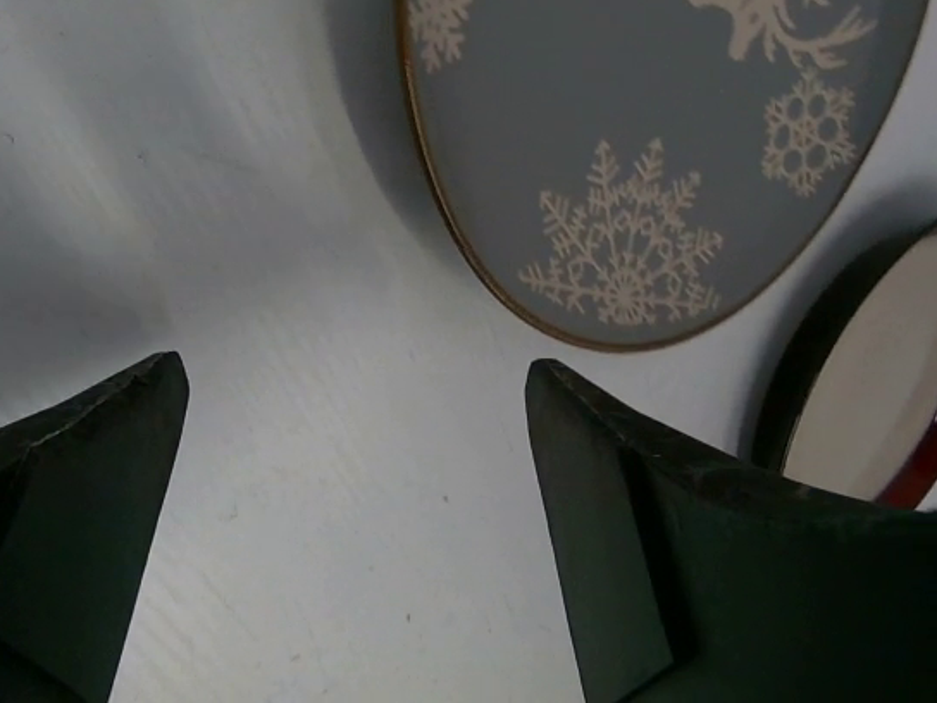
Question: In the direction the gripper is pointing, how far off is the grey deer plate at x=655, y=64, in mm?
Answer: 99

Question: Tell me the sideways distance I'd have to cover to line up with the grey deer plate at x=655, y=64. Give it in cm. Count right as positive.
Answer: +8.7

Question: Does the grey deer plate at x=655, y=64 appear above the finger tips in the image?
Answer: yes

